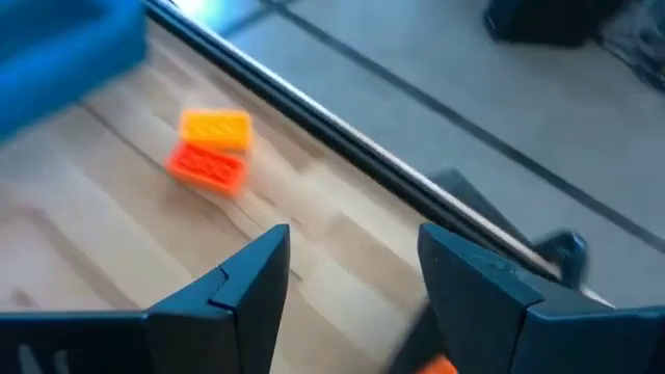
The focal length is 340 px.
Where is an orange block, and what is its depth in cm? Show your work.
Location: (202, 166)
Edge pixels: (172, 155), (243, 180)
Apparent size = sqrt((243 - 172)**2 + (180 - 155)**2) = 75 px
Actual size ~ 7.1 cm
Distance = focal length * actual size / apparent size = 340 * 7.1 / 75 = 32.2 cm
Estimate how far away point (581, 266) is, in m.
0.297
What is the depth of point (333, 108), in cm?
158.0
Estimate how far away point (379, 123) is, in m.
1.571
